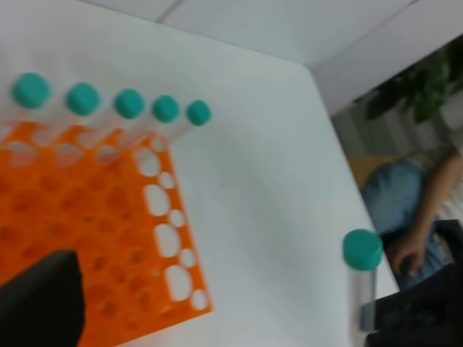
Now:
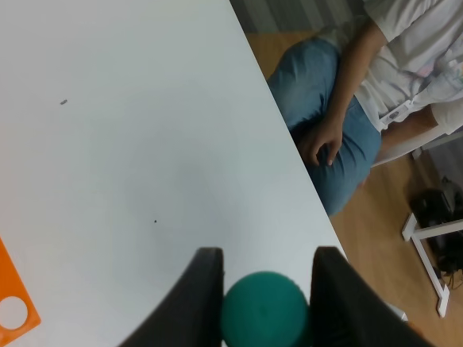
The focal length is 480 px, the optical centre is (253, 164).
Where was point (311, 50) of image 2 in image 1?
[397, 170]
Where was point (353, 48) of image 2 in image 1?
[437, 171]
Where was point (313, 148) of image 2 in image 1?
[395, 257]
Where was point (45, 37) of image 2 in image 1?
[215, 144]
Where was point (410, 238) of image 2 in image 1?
out of view
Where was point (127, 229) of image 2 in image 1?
[253, 277]
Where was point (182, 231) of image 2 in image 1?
[289, 288]
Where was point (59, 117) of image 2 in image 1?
[219, 195]
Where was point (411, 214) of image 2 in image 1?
out of view
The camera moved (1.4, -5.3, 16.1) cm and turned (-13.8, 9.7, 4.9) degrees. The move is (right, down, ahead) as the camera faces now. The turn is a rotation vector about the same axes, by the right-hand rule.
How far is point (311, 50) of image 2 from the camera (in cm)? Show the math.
In image 1: (397, 170)
Lens distortion: small
Corrected for the turn = (397, 170) rotated by (13.8, -9.7, -4.9) degrees = (310, 45)
Disparity in y = 45 − 50 = -5 px, too small to triangulate
Estimated depth ≈ 114.3 cm
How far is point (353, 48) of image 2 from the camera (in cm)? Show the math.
In image 1: (437, 171)
Lens distortion: small
Corrected for the turn = (437, 171) rotated by (13.8, -9.7, -4.9) degrees = (347, 44)
Disparity in x = 347 − 353 = -6 px, too small to triangulate
Estimated depth ≈ 120.7 cm
